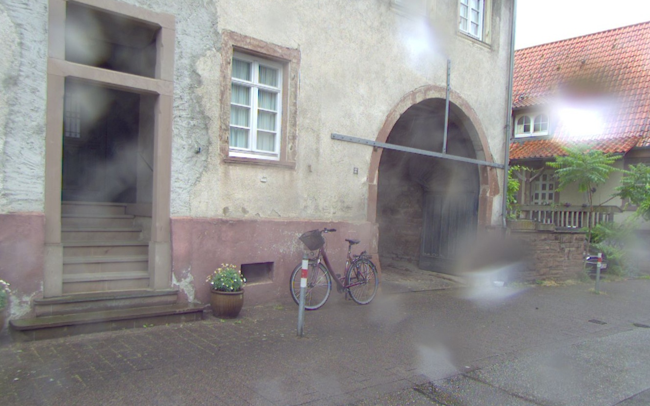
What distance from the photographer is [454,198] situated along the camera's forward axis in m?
11.8

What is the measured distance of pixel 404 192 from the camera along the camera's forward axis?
512 inches

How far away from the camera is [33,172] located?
499 cm

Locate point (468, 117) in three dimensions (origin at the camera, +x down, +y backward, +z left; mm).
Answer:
(-1753, -10800, -3029)

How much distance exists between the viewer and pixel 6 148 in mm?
4806

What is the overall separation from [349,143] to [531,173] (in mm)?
13834

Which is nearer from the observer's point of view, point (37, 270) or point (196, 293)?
point (37, 270)

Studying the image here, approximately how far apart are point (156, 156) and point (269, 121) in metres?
2.09

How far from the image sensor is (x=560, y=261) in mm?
13020

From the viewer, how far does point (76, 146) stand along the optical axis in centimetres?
702

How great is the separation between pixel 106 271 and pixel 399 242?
28.3 ft

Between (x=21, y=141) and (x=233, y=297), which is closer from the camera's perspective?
(x=21, y=141)

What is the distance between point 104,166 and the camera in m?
7.22

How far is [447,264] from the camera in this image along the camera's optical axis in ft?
38.8

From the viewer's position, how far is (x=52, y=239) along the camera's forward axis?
584 centimetres

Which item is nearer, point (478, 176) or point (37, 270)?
point (37, 270)

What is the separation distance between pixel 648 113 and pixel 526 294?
13.3 m

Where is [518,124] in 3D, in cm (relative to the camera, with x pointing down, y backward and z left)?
(-330, -2232, -839)

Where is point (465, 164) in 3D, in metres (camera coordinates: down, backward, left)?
(-0.84, -11.58, -3.21)

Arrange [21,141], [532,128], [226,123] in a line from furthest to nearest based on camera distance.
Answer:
1. [532,128]
2. [226,123]
3. [21,141]

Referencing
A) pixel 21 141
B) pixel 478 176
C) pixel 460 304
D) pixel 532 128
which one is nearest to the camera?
pixel 21 141

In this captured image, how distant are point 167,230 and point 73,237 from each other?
139 cm

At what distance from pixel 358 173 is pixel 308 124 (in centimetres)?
135
